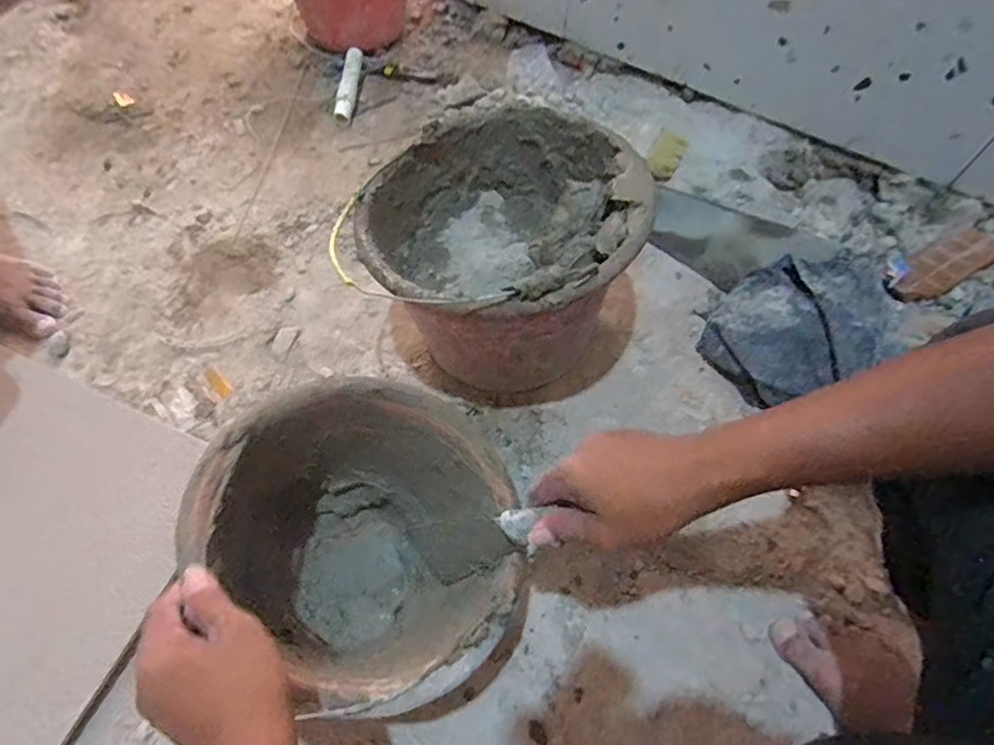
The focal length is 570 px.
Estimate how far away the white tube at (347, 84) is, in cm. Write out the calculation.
Edges: (356, 47), (342, 120)
True span ≈ 12.0 cm
Span in the image = √((356 − 342)² + (120 − 47)²) = 74 px
Depth = focal length × true span / span in the image = 570 × 12.0 / 74 = 92.4 cm
